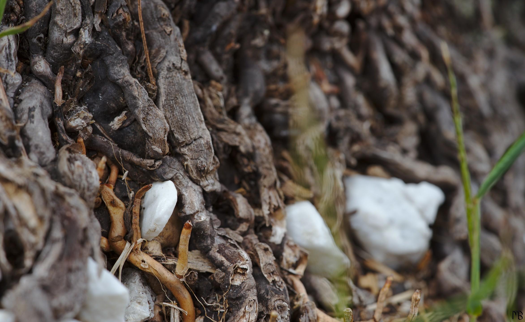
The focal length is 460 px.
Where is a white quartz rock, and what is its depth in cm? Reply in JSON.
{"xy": [393, 217], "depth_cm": 23.7}
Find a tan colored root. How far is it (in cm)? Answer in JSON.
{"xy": [137, 215], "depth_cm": 16.6}
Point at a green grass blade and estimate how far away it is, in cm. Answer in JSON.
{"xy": [466, 180], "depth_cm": 16.5}
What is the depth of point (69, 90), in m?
0.172
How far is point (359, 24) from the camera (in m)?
0.287
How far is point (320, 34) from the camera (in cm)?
27.2
